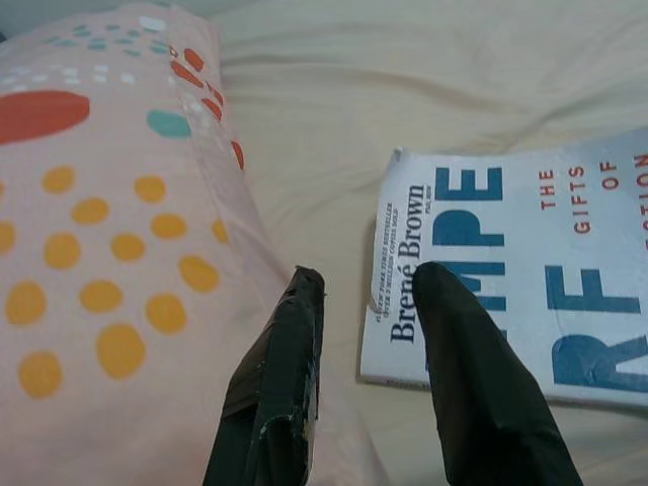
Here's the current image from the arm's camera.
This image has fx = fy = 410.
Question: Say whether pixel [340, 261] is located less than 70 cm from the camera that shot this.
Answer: yes

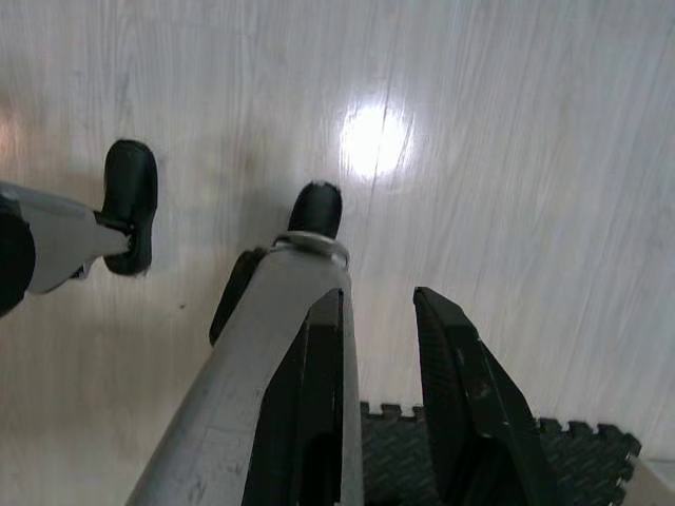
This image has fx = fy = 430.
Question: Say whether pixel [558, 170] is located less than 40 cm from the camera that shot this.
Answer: no

